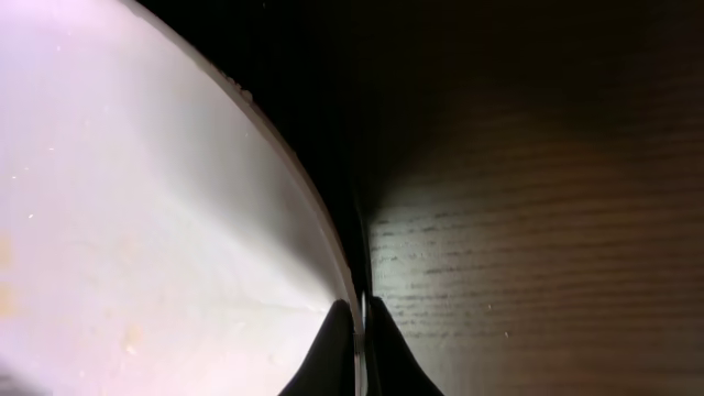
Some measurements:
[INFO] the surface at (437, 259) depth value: 12.0 centimetres
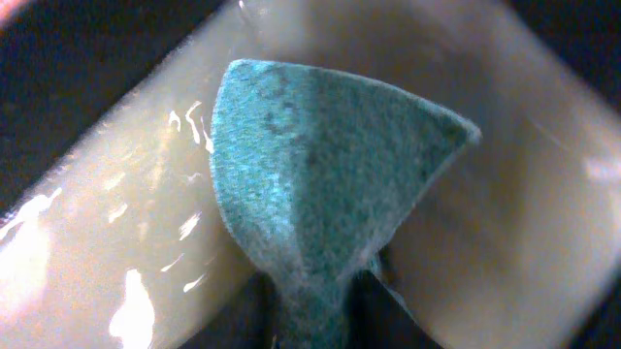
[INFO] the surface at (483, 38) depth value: 11.3 centimetres
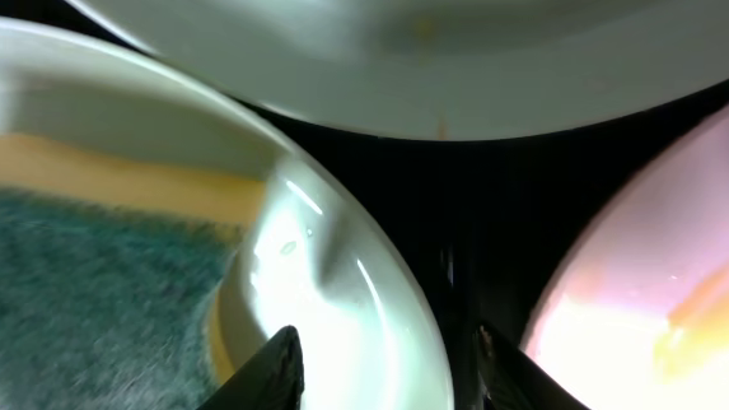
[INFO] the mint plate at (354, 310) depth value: 11.1 centimetres
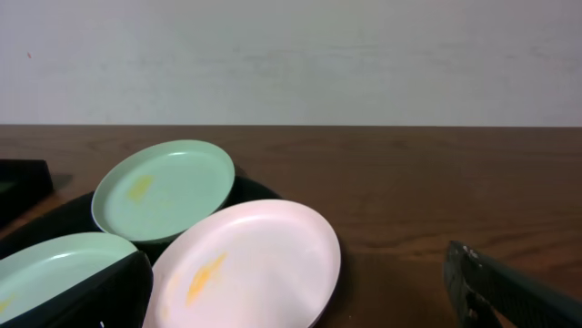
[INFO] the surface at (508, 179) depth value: 40.4 centimetres
